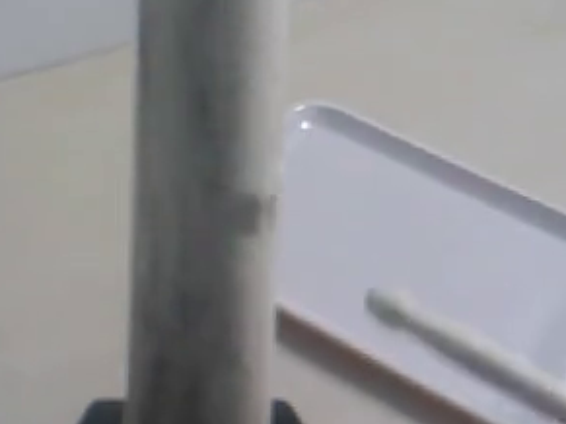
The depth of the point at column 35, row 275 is 51.3 cm.
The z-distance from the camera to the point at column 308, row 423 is 48.1 cm.
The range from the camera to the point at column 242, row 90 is 7.7 cm.
